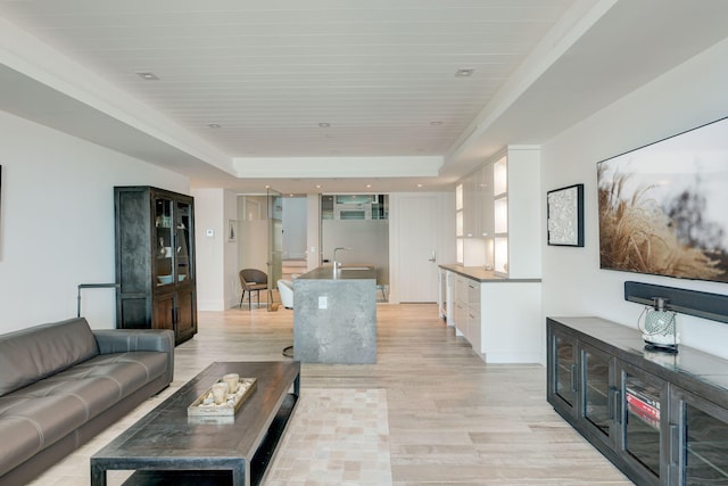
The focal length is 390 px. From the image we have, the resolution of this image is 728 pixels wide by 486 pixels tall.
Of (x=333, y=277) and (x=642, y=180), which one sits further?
(x=333, y=277)

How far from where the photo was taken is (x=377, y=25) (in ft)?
7.80

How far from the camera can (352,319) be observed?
4.39 meters

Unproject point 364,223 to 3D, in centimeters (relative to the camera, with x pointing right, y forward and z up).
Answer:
(1, 862, 42)

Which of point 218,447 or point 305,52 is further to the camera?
point 305,52

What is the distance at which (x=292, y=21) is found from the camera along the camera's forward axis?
232 cm

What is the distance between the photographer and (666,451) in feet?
6.13

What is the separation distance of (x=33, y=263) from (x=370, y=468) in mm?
3275

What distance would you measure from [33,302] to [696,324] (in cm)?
482

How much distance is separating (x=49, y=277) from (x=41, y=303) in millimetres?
241

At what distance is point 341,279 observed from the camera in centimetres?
438

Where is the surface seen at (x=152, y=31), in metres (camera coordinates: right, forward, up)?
(-1.29, 2.41, 1.29)

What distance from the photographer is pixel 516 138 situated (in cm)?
398

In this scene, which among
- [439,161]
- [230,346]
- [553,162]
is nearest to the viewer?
[553,162]

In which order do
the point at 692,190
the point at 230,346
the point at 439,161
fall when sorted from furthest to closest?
1. the point at 439,161
2. the point at 230,346
3. the point at 692,190

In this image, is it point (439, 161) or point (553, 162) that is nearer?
point (553, 162)

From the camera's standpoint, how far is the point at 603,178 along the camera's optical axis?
2996mm

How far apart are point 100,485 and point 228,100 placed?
3043 mm

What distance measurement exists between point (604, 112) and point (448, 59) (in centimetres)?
133

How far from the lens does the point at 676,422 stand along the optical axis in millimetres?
1819

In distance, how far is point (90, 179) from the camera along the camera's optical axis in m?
4.09

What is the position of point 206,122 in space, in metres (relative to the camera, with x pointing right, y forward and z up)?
(-1.70, 4.26, 1.30)

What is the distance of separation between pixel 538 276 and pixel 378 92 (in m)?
2.61
